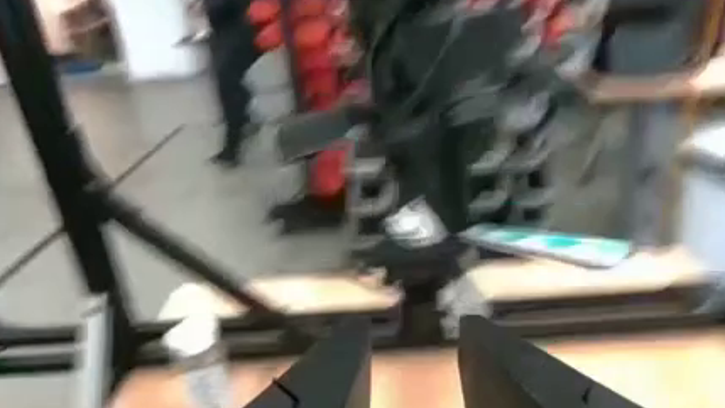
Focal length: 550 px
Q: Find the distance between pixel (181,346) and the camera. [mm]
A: About 513mm.
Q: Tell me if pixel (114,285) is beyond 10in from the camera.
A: yes
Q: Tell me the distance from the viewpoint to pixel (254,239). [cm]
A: Around 264.7cm.
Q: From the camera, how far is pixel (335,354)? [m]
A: Estimated at 0.083m.
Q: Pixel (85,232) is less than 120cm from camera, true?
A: yes
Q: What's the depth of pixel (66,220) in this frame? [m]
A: 0.561m from the camera.
